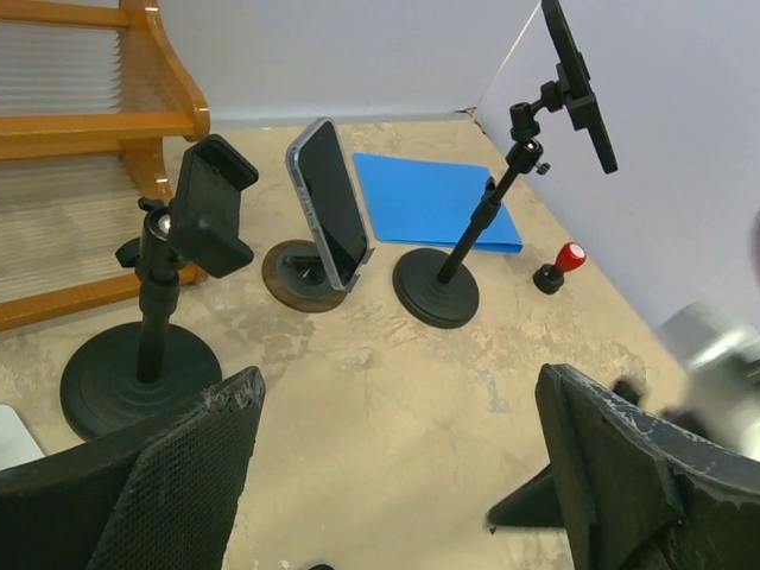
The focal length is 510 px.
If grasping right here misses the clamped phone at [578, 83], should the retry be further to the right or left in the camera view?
right
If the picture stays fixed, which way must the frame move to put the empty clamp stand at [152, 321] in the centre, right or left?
left
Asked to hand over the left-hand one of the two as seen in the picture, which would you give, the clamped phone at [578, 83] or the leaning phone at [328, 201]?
the leaning phone
